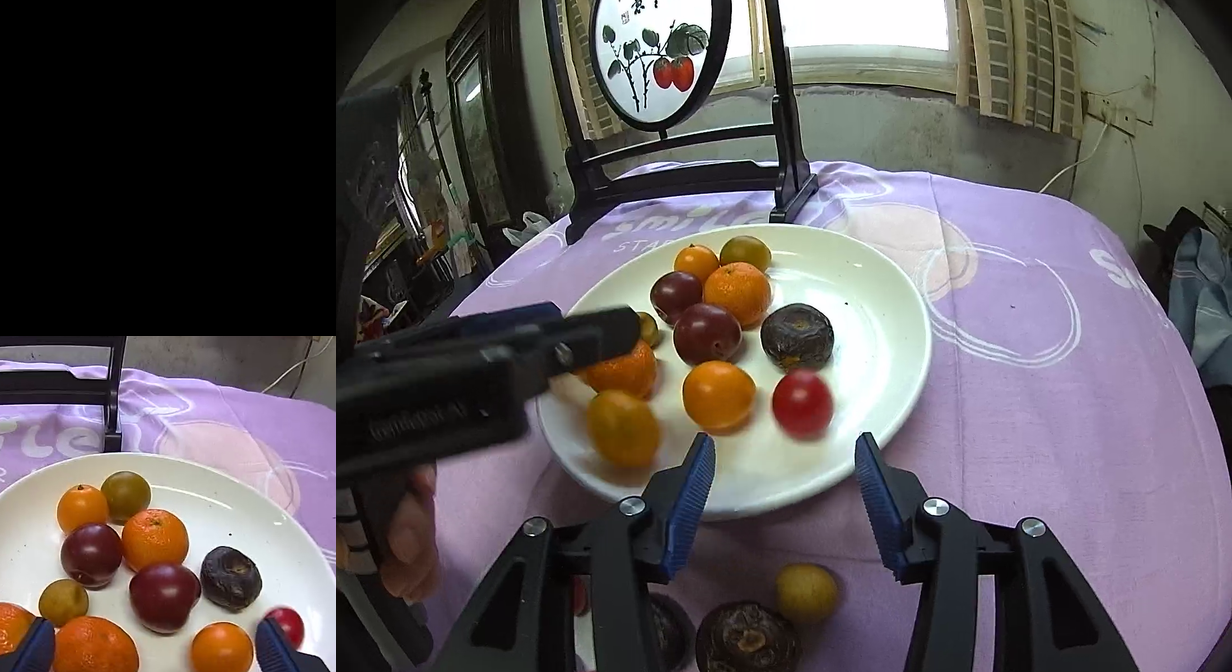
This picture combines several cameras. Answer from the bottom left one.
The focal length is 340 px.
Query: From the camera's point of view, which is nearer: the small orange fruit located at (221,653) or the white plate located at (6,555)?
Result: the small orange fruit
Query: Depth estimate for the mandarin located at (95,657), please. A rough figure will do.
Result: 0.15 meters
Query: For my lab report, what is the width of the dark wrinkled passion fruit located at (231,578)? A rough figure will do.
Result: 0.04 meters
